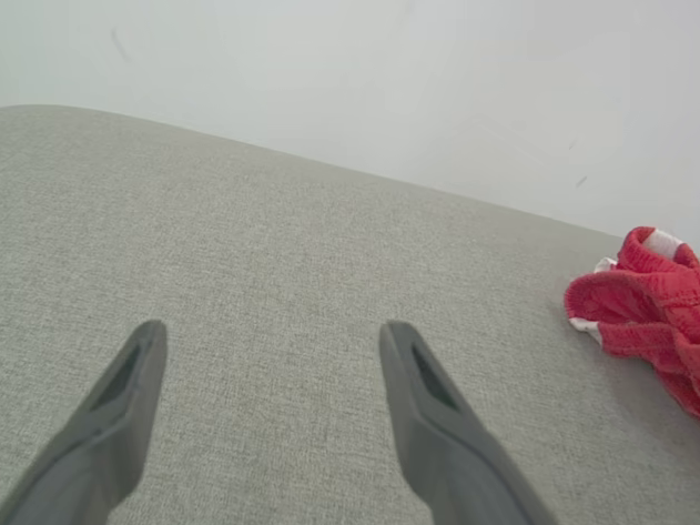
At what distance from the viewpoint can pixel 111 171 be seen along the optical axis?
0.35m

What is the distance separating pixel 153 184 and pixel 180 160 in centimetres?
5.1

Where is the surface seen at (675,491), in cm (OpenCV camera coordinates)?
(13.9, 9.9, 24.8)

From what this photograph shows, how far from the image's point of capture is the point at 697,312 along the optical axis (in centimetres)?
28.6

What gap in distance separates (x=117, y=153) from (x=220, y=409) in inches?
9.63

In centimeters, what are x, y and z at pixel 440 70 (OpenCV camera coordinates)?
(9.6, -20.7, 61.6)

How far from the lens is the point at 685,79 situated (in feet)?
2.05

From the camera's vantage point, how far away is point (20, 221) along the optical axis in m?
0.28

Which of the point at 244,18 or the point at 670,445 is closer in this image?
the point at 670,445

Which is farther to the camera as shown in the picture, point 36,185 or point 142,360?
point 36,185

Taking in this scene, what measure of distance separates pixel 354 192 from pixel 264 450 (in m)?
0.25

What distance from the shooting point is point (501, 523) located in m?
0.07

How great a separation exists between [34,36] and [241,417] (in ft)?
1.93

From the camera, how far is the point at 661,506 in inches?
9.42

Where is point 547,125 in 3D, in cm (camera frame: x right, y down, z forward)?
(21.7, -15.1, 64.8)

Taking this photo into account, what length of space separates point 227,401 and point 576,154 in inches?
22.44

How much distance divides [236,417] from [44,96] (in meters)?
0.58

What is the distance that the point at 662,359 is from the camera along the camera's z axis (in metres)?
0.30

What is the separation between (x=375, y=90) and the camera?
0.62m

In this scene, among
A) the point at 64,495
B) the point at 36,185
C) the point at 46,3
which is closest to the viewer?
the point at 64,495

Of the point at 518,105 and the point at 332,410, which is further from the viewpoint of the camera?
the point at 518,105

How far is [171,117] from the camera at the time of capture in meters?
0.63

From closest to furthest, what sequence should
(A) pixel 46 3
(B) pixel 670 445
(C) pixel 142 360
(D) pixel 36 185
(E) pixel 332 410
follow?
(C) pixel 142 360 → (E) pixel 332 410 → (B) pixel 670 445 → (D) pixel 36 185 → (A) pixel 46 3
